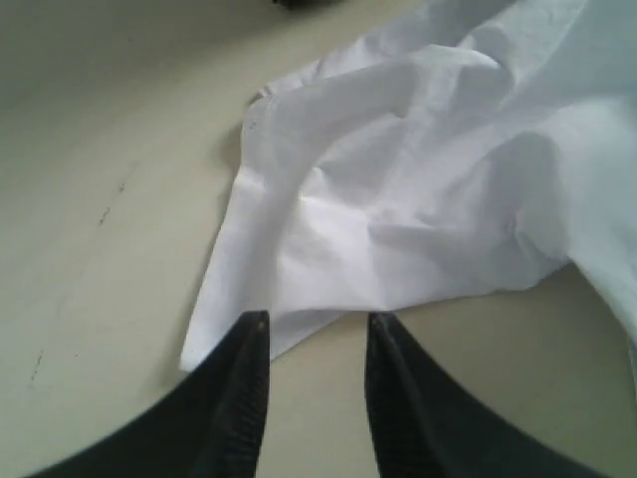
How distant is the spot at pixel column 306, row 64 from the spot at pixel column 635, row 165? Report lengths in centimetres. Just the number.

22.7

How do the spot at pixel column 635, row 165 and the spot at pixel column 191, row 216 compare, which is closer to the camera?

spot at pixel column 635, row 165

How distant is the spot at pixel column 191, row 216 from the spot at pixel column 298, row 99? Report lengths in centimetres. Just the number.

11.5

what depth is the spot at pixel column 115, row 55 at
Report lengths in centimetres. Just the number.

40.6

